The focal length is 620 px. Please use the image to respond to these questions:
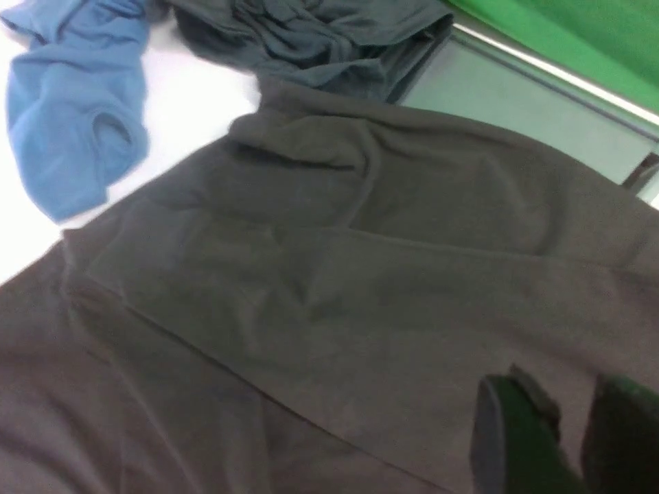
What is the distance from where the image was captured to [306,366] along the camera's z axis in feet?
1.324

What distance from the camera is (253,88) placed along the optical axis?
0.545 m

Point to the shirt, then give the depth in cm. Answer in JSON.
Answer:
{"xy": [352, 287], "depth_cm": 42.2}

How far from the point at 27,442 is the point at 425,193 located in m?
0.328

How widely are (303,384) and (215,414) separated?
6.2cm

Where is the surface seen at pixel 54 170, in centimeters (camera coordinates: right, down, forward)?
(-23.3, -6.5, 52.8)

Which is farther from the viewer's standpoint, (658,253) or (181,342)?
(181,342)

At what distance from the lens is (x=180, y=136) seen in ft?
1.774

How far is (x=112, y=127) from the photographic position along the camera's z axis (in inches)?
21.06

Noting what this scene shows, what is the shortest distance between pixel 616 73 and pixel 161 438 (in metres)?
0.396

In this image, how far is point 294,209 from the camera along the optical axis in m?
0.468

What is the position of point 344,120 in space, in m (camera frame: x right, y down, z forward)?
(0.011, -0.096, 0.473)

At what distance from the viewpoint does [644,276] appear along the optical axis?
14.65 inches

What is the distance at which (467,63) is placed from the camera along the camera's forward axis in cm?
49.3

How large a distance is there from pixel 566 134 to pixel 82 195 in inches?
15.04

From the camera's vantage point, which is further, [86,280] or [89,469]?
[86,280]

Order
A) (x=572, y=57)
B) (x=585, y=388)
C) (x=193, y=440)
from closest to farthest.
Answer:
(x=585, y=388) < (x=193, y=440) < (x=572, y=57)

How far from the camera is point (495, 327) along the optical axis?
1.261ft
